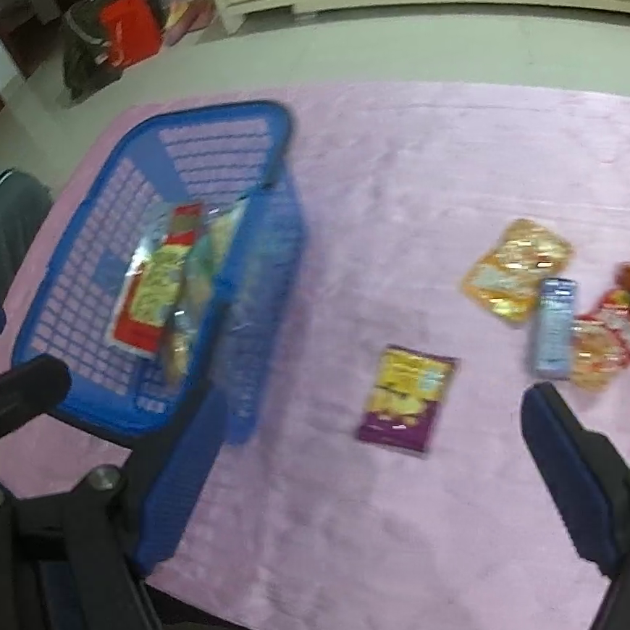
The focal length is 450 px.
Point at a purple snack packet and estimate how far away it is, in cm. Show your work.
Location: (405, 400)
Endpoints: (372, 388), (438, 409)
Size in the image = sqrt((438 - 372)^2 + (409 - 388)^2) = 69 px
Actual size ≈ 4.9 cm
Distance = focal length * actual size / size in the image = 450 * 4.9 / 69 = 32.0 cm
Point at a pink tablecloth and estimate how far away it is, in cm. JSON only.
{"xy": [589, 182], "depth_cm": 37.7}
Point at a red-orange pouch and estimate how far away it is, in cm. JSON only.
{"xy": [626, 326], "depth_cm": 29.5}
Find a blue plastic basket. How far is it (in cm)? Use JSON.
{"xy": [271, 223], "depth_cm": 28.3}
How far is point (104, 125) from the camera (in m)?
1.400
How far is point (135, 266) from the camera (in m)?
0.346
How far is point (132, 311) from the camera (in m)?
0.333
